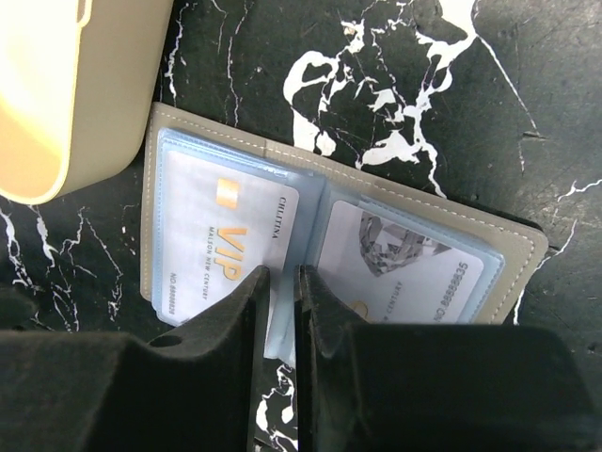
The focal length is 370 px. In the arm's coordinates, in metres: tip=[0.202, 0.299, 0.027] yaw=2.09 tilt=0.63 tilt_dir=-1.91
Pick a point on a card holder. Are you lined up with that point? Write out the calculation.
Card holder: pixel (517, 245)
Going straight down, the gripper lands at: (281, 271)
Error right in the picture ≈ 0.080 m
Error up in the picture ≈ 0.026 m
Picture right, in the arm's axes = (cos(yaw), sin(yaw)) = (cos(2.09), sin(2.09)) = (-0.496, 0.868)
Picture up, in the arm's axes = (-sin(yaw), cos(yaw)) = (-0.868, -0.496)
Move = error right × picture right + error up × picture up = 0.080 × (-0.496, 0.868) + 0.026 × (-0.868, -0.496) = (-0.062, 0.057) m
Target = tip + move = (0.202, 0.299) + (-0.062, 0.057) = (0.140, 0.356) m
Length of the move = √((-0.062)² + 0.057²) = 0.084 m
Lined up (within 0.02 m)? 0.084 ≥ 0.02, so no
